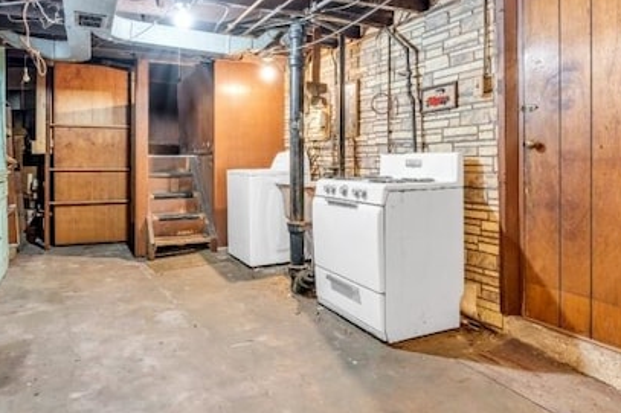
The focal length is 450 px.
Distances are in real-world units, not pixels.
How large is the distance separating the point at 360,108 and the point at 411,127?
72 centimetres

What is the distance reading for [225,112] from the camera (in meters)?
5.17

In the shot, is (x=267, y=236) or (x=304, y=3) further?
(x=267, y=236)

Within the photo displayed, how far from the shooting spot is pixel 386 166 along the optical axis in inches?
147

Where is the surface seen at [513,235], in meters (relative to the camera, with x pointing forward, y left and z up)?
(3.02, -1.28, -0.17)

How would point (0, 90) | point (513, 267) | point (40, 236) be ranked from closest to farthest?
point (513, 267)
point (0, 90)
point (40, 236)

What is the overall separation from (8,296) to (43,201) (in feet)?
7.72

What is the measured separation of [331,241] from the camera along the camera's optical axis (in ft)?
10.9

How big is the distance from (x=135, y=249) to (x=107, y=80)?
2.20 metres

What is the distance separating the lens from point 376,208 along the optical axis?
2853mm

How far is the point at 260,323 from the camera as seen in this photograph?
3204 mm

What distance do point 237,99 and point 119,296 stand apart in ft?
8.63

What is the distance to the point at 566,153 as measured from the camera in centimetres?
269

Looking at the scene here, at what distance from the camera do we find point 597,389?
2.49 m

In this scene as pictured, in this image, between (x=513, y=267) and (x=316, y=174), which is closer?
(x=513, y=267)

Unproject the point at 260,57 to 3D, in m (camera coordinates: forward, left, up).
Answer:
(5.16, 0.61, 1.79)

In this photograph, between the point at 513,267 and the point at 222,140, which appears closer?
the point at 513,267

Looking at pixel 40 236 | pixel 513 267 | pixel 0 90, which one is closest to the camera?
pixel 513 267

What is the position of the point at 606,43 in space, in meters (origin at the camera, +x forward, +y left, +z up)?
(2.44, -1.56, 0.88)

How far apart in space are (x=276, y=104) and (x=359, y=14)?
1921 mm

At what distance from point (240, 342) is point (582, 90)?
2.48 metres

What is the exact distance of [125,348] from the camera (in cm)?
275

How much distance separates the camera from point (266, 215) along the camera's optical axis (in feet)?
15.2
